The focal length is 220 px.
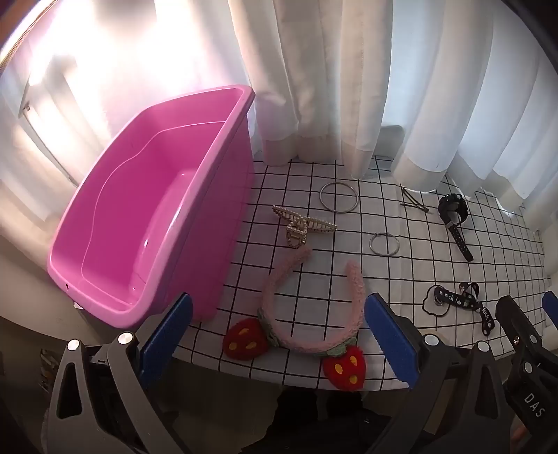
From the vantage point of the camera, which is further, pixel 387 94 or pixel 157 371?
pixel 387 94

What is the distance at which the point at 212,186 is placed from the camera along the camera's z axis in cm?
21.9

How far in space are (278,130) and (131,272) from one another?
0.384m

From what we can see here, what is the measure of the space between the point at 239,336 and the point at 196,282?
3.83 inches

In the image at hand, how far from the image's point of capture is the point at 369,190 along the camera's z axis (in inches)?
15.00

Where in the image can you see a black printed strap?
(460, 304)

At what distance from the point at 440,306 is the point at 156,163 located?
0.594 metres

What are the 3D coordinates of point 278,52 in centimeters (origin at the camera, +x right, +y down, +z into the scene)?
(0.0, -26.5, 23.3)

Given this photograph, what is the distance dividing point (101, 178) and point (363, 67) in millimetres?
436

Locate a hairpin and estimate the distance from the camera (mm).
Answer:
(413, 204), 357 mm

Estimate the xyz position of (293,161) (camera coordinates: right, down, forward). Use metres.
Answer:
(0.031, -0.151, 0.438)

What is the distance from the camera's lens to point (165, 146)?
0.380 metres

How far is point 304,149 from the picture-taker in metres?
0.403

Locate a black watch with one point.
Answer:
[453,216]

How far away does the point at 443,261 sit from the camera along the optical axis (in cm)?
29.6

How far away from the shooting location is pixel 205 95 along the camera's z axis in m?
0.291

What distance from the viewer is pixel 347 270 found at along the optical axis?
304 millimetres

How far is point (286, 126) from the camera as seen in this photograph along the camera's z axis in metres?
0.355

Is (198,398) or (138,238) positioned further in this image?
(198,398)

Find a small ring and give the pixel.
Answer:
[384, 244]

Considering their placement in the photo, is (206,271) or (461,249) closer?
(206,271)

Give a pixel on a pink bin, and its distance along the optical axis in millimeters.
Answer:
[157,216], 397 millimeters

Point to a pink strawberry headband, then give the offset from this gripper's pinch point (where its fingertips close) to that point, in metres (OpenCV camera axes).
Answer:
(303, 314), offset (0.037, 0.082, 0.159)
